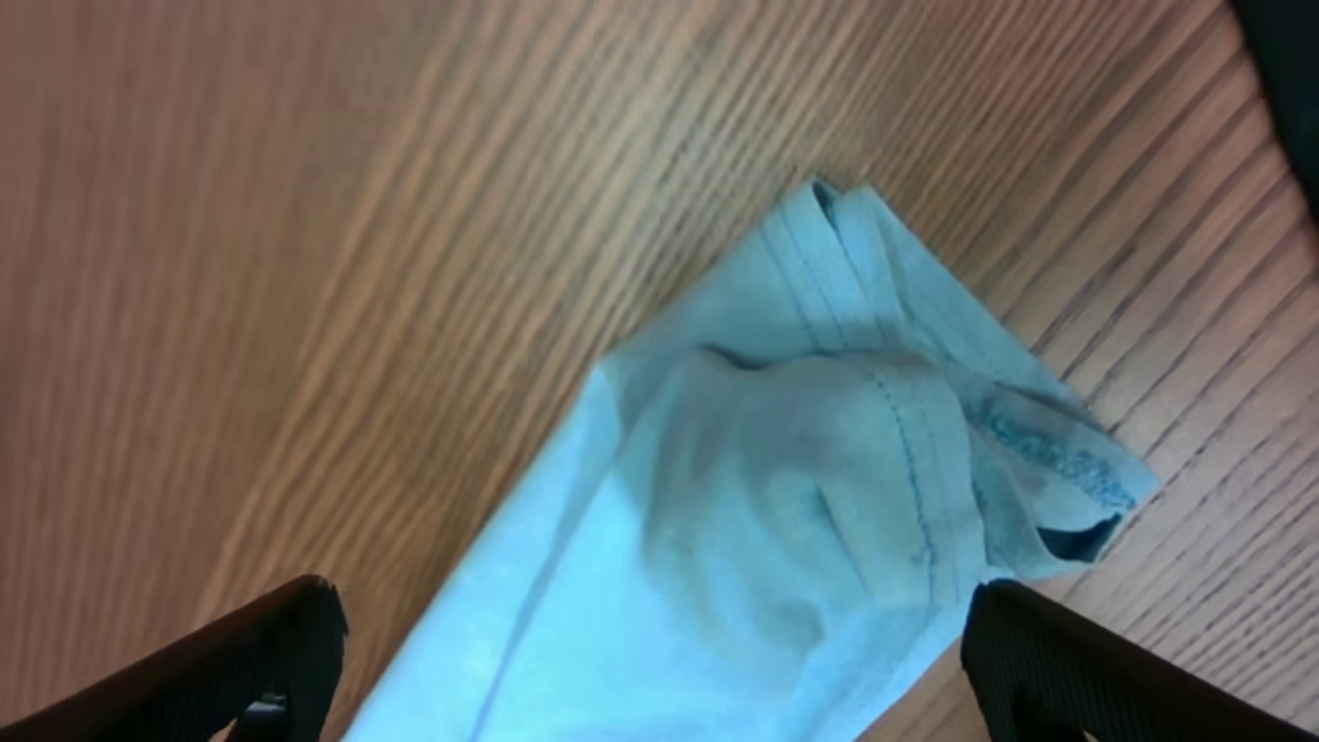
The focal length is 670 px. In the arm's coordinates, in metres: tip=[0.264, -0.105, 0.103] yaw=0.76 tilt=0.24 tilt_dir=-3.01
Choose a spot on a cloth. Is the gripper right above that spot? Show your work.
Cloth: pixel (821, 460)
Spot straight below the gripper: (713, 427)
Error right in the picture ≈ 0.026 m
Error up in the picture ≈ -0.003 m
Picture right, in the arm's axes = (cos(yaw), sin(yaw)) = (cos(0.76), sin(0.76)) = (0.725, 0.689)
Picture up, in the arm's axes = (-sin(yaw), cos(yaw)) = (-0.689, 0.725)
Move = error right · picture right + error up · picture up = 0.026 · (0.725, 0.689) + (-0.003) · (-0.689, 0.725) = (0.021, 0.016) m
Goal = tip + move = (0.264, -0.105) + (0.021, 0.016) = (0.285, -0.089) m
Distance to move = √(0.021² + 0.016²) = 0.026 m
Lined up (within 0.02 m)? 0.026 ≥ 0.02, so no
